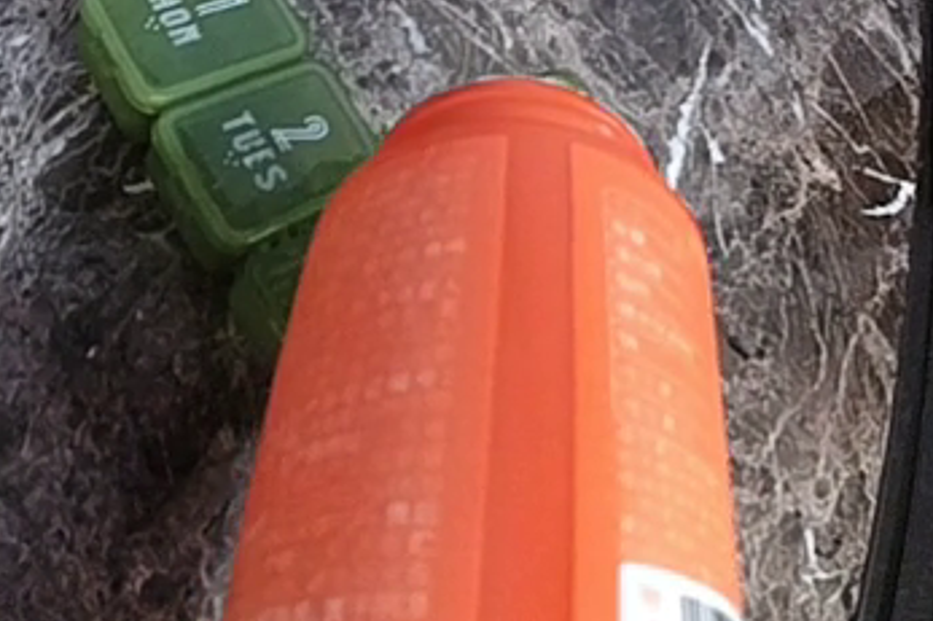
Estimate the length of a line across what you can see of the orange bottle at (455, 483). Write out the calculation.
Physical size ≈ 4.4 cm
Endpoints: (254, 483), (727, 483)
Size in the image = 727 - 254 = 473 px
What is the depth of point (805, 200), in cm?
29.8
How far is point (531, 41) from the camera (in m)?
0.251
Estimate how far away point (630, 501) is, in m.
0.071
